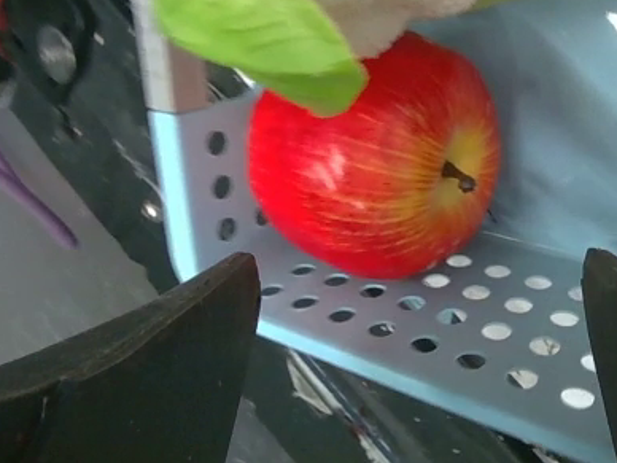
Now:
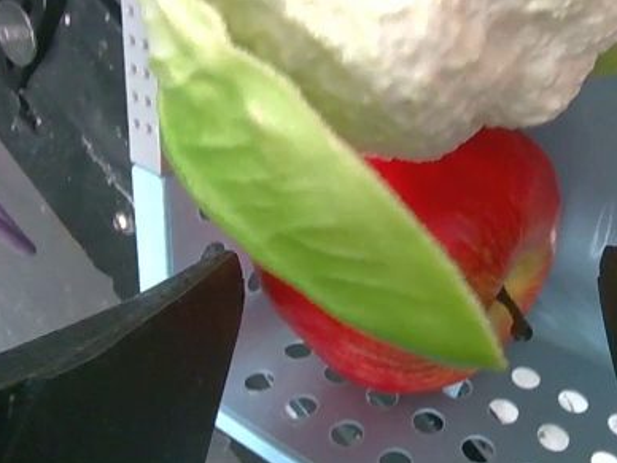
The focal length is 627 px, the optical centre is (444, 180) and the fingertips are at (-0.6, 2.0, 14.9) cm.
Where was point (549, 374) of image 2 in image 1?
[518, 267]
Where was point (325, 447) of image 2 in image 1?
[324, 326]
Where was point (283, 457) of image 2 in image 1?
[292, 334]
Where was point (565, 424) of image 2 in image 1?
[529, 296]
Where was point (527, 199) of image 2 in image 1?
[458, 90]
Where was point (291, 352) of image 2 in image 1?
[297, 272]
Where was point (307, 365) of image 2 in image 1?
[310, 278]
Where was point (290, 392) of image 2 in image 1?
[296, 295]
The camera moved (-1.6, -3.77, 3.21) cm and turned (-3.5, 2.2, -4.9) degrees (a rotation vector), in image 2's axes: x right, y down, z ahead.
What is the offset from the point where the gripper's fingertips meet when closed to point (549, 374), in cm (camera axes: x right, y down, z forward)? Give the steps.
Same point in image 1: (518, 267)
Lens distortion: small
Corrected for the turn = (518, 267) rotated by (3.5, -2.2, 4.9) degrees = (487, 233)
Parallax in y = 233 - 374 = -141 px
Pixels from centre = 233 - 180 = 53 px
Depth = (focal length * move down - pixels from centre * move ahead) / parallax = (627 * (-3.77) - 53 * 3.21) / (-141) = (-2363.79 - 170.13) / (-141) = -2533.92 / (-141) = 18.0 cm
Right of the camera = (x - centre x) * depth / focal length = (549 - 444) * 18.0 / 627 = 3.0 cm
Down from the camera = (y - centre y) * depth / focal length = (374 - 180) * 18.0 / 627 = 5.6 cm
Offset = (right, down, depth) - fingertips = (3.0, 5.6, 18.0) - (-0.6, 2.0, 14.9) = (3.6, 3.6, 3.1) cm
Would the fingertips close on that exact spot? no
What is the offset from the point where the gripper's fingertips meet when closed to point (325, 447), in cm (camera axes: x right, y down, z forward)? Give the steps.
Same point in image 1: (324, 326)
Lens distortion: small
Corrected for the turn = (324, 326) rotated by (3.5, -2.2, 4.9) degrees = (290, 276)
Parallax in y = 276 - 447 = -171 px
Pixels from centre = 276 - 180 = 96 px
Depth = (focal length * move down - pixels from centre * move ahead) / parallax = (627 * (-3.77) - 96 * 3.21) / (-171) = (-2363.79 - 308.16) / (-171) = -2671.95 / (-171) = 15.6 cm
Right of the camera = (x - centre x) * depth / focal length = (325 - 444) * 15.6 / 627 = -3.0 cm
Down from the camera = (y - centre y) * depth / focal length = (447 - 180) * 15.6 / 627 = 6.6 cm
Offset = (right, down, depth) - fingertips = (-3.0, 6.6, 15.6) - (-0.6, 2.0, 14.9) = (-2.4, 4.6, 0.7) cm
Would the fingertips close on that exact spot? no
